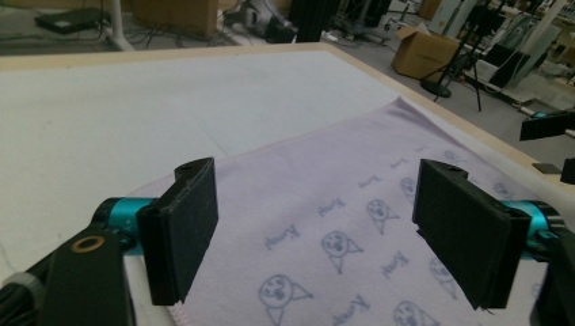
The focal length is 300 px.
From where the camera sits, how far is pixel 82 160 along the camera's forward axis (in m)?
0.205

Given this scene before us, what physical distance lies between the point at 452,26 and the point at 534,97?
1093 millimetres

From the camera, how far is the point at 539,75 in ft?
10.271

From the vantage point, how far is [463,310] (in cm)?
18.9

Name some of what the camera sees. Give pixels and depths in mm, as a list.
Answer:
- cloth [353, 204]: 239 mm

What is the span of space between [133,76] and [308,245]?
9.92 inches

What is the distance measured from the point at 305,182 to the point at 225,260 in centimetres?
9.7

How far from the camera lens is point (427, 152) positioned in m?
0.336

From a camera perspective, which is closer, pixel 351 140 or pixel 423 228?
pixel 423 228

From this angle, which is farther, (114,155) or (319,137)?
(319,137)

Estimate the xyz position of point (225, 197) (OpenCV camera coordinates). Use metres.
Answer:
(-0.045, 0.025, 0.212)

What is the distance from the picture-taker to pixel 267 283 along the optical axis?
170mm

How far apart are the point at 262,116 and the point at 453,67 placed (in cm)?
274.7

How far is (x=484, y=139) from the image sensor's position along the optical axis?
0.440 m

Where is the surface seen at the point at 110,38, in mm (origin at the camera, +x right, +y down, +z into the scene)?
(-1028, -720, 1694)

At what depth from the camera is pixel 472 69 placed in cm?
277.2

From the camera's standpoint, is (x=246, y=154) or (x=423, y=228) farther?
(x=246, y=154)

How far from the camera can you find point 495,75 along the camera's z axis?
2787 mm
